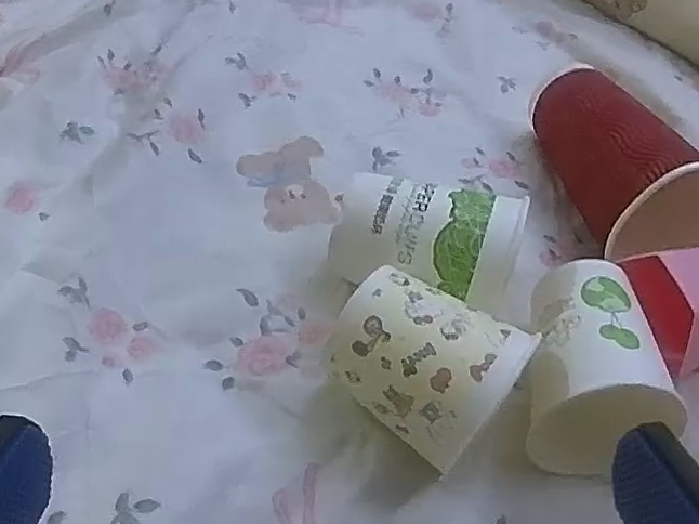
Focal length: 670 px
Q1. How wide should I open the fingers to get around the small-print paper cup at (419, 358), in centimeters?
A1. About 7.0 cm, judging by the image.

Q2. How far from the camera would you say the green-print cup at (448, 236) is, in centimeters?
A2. Approximately 28.6 cm.

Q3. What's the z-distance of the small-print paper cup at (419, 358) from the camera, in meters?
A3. The small-print paper cup at (419, 358) sits about 0.244 m away.

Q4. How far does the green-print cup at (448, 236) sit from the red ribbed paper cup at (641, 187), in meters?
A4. I'd say 0.114 m.

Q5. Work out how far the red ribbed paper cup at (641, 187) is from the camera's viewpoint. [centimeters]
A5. Depth: 31.4 cm.

